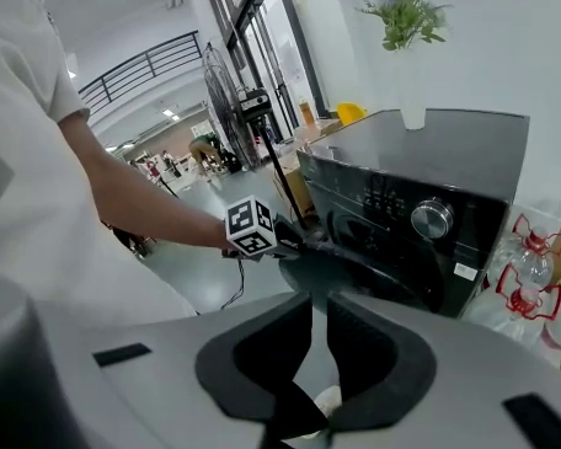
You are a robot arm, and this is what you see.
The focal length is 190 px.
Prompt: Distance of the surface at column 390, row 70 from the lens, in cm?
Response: 66.2

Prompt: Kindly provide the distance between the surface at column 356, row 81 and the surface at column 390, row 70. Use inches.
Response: 26.0

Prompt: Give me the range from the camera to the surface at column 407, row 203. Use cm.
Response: 26.2

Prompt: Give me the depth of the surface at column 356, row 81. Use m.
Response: 1.195

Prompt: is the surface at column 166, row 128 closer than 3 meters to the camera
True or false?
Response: False

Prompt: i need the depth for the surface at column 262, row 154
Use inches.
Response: 132.9

